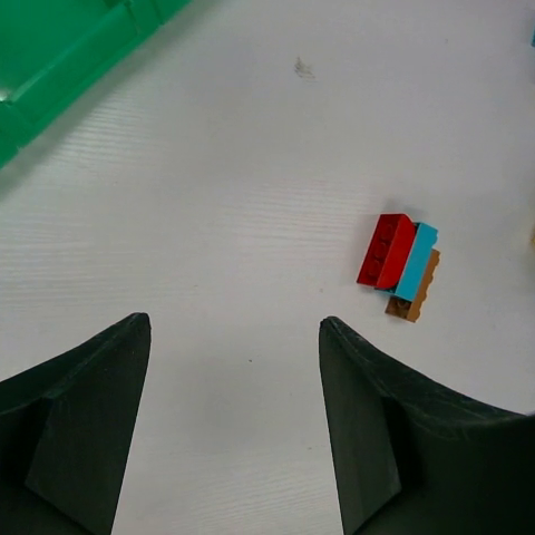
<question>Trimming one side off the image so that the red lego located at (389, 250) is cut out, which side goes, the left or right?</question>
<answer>Right</answer>
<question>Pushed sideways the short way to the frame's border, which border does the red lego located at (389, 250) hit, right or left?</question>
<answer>Right</answer>
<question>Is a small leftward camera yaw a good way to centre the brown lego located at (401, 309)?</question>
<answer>No</answer>
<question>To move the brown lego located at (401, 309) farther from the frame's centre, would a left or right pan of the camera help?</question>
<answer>Left</answer>
